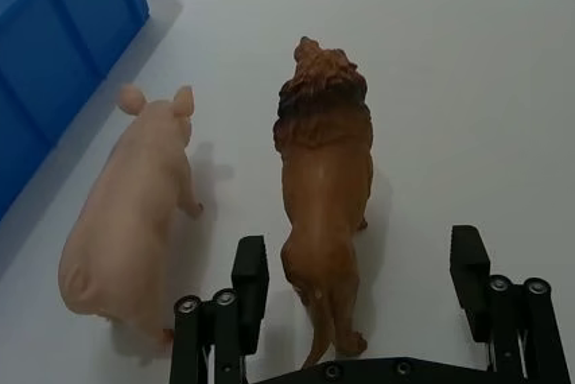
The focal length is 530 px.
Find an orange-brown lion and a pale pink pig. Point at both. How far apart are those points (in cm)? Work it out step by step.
Orange-brown lion: at (326, 181), depth ≈ 16.0 cm
Pale pink pig: at (132, 214), depth ≈ 16.2 cm
Gap across the image ≈ 6.0 cm
Depth gap = 16.2 - 16.0 = 0.2 cm
Total distance = sqrt(gap across the image^2 + depth gap^2) = sqrt(6.0^2 + 0.2^2) = 6.0 cm
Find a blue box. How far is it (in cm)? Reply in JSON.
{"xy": [10, 33], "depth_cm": 20.4}
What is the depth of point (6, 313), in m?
0.190
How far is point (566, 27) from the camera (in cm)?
28.5
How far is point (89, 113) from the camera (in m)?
0.258
